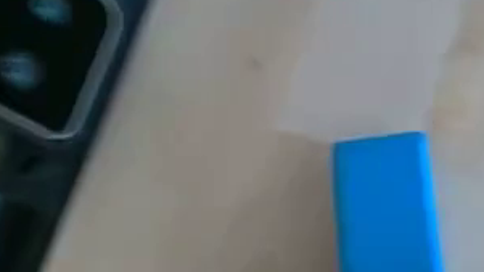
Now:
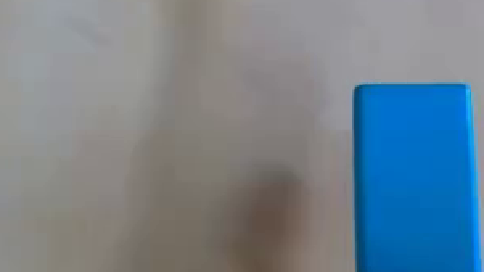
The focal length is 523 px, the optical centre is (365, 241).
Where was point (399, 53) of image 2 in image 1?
out of view
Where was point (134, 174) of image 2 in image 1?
out of view
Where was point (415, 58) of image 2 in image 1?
out of view
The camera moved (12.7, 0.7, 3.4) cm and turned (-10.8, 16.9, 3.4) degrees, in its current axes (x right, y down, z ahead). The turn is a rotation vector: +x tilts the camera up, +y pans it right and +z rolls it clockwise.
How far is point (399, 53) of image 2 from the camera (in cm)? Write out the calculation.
In image 1: out of view, so can't triangulate
Estimated depth: about 14.0 cm
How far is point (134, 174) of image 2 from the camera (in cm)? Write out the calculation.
In image 1: out of view, so can't triangulate
Estimated depth: about 12.7 cm
